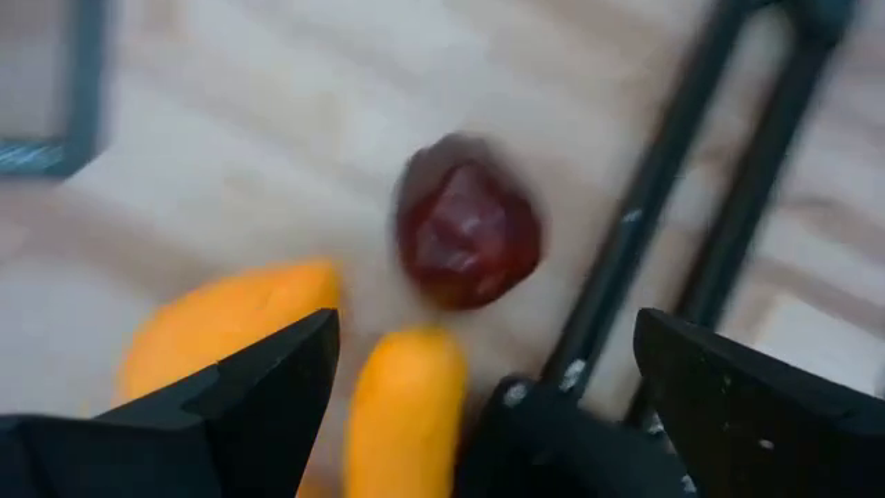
Give me the width of the dark red fruit located at x=469, y=234, please.
[A] 69mm
[B] 42mm
-> A
The dark red fruit located at x=469, y=234 — depth?
[A] 121mm
[B] 192mm
-> B
